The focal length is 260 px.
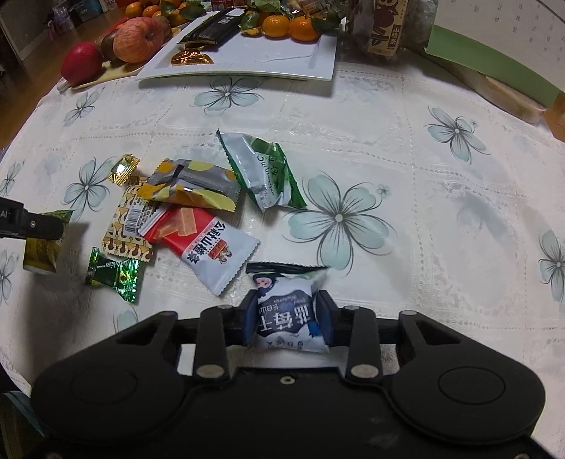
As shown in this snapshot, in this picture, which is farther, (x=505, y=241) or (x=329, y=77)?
(x=329, y=77)

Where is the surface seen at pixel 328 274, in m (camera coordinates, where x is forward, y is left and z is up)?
(0.177, -0.026, -0.030)

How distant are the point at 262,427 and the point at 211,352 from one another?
0.029 m

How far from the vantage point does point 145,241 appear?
0.577ft

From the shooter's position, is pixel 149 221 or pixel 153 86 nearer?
pixel 149 221

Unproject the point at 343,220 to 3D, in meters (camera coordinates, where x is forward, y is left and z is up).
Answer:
(0.193, -0.040, 0.008)

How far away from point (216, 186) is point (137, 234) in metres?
0.071

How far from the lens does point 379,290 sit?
172 mm

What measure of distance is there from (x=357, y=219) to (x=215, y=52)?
29.8 cm

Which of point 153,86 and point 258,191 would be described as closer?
point 258,191

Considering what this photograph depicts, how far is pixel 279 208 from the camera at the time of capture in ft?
0.652

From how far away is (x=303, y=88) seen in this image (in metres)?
0.255

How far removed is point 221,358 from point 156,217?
0.150 meters

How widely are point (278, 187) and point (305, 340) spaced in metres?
0.107

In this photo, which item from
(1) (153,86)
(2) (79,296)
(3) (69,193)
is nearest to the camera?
(2) (79,296)

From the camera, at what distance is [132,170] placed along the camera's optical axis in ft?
0.638

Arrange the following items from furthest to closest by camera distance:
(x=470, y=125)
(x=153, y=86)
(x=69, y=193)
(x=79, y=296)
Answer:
1. (x=153, y=86)
2. (x=470, y=125)
3. (x=69, y=193)
4. (x=79, y=296)

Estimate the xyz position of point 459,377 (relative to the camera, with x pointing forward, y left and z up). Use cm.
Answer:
(4.7, -4.1, -3.5)

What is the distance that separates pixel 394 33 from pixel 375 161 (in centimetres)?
18.6

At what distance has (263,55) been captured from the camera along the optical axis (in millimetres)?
280

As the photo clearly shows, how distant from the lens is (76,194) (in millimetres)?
211

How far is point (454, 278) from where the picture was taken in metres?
0.172

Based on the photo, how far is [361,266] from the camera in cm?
17.9
